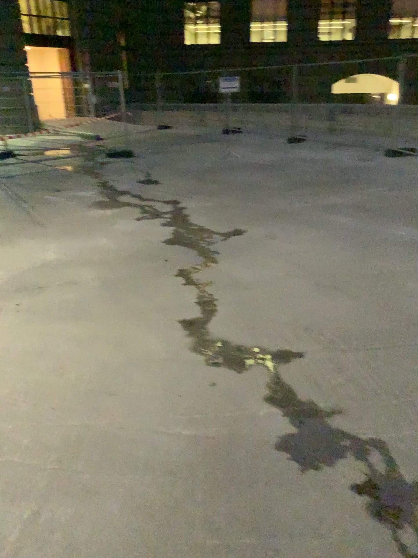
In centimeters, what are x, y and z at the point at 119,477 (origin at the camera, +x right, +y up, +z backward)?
(-36, -83, -188)

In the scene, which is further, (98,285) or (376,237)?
(376,237)

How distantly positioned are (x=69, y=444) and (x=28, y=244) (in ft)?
10.7

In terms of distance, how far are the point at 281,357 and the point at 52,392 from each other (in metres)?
1.28

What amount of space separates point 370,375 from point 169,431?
3.75 feet

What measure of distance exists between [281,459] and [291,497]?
192 mm

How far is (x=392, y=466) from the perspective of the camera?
6.23 ft

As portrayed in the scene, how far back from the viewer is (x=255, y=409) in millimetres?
2264

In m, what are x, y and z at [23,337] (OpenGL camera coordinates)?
(-1.19, -0.42, -2.99)

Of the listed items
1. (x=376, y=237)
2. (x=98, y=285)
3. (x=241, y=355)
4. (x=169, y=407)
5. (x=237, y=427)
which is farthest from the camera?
(x=376, y=237)

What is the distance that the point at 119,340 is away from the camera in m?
2.94

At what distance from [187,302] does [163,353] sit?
2.36 feet

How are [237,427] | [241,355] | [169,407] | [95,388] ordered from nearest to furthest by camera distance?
[237,427] → [169,407] → [95,388] → [241,355]

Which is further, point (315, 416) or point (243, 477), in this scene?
point (315, 416)

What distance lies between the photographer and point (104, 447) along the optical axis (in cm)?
204

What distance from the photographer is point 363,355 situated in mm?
2711

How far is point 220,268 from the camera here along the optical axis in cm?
412

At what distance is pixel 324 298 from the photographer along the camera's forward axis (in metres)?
3.47

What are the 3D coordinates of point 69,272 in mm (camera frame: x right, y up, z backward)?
(-1222, 4, -4086)

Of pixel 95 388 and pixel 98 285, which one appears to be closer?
pixel 95 388

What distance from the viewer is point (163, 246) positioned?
4762 millimetres

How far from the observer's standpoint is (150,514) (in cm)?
171

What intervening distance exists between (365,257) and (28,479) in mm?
3420
